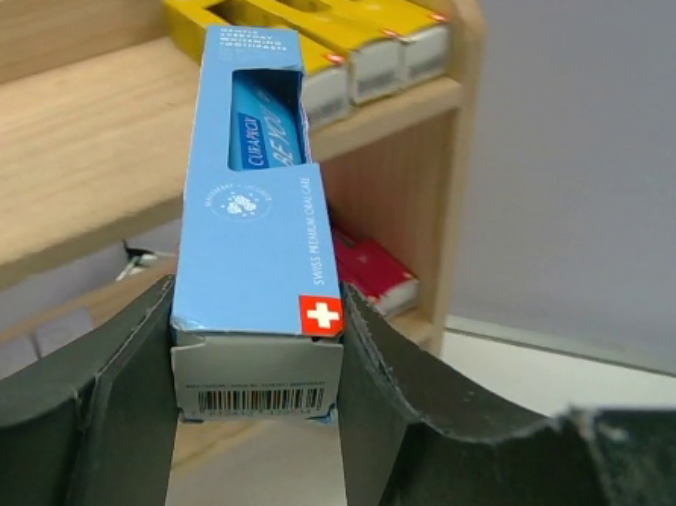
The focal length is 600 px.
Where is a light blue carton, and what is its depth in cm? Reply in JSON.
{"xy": [258, 317], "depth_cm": 12.2}
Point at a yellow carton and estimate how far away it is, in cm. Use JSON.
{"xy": [369, 52], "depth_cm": 30.9}
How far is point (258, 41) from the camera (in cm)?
22.3
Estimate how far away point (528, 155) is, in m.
0.59
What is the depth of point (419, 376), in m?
0.09
